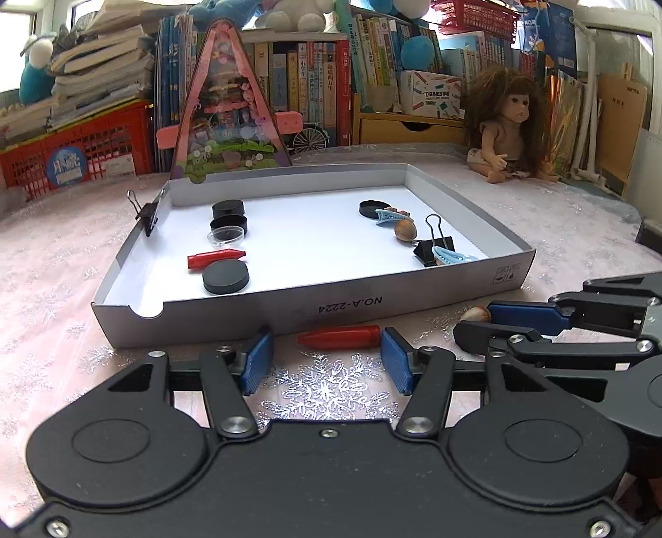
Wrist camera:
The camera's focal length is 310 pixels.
Which sits further from the lens, pixel column 185, row 114 or pixel column 490, row 183?
=> pixel column 490, row 183
Can you tell how far pixel column 392, row 386 is from the camera (centimetres)?
=> 14.5
What's the range from the camera to pixel column 311, row 299 (centimetres)?
=> 16.1
